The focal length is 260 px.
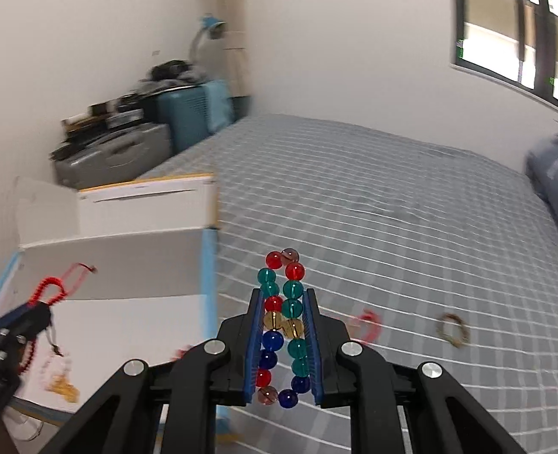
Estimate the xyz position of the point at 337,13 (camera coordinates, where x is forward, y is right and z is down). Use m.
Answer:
(0.859, 0.251, -0.950)

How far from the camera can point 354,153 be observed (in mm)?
921

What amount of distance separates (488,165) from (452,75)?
41.2 centimetres

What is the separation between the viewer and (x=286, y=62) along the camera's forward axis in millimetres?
1081

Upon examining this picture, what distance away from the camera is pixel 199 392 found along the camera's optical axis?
0.053 meters

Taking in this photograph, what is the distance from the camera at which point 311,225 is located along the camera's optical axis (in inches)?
21.92

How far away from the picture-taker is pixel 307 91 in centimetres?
112.2

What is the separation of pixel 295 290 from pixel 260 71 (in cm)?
132.3

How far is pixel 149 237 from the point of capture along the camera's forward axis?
1.023 feet

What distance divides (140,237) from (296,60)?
1.123 metres

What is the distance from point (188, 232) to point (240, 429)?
242 millimetres

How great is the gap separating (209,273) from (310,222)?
34.2cm

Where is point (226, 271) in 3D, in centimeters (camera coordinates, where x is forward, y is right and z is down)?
(42.8, -8.8, 7.4)

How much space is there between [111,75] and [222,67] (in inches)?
21.05

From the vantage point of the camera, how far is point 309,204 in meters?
0.642

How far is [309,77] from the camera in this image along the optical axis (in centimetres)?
108.1

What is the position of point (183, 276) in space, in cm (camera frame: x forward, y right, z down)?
(35.5, -13.7, 7.0)

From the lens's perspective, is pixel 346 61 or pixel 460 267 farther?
pixel 346 61

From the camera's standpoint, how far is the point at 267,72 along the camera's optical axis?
114.7 cm

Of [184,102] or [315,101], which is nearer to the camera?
[184,102]

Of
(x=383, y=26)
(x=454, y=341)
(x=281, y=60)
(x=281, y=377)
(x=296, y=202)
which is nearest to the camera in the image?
(x=281, y=377)

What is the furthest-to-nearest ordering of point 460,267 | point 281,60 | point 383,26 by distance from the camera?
point 281,60 → point 383,26 → point 460,267

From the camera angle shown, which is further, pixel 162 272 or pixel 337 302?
pixel 337 302
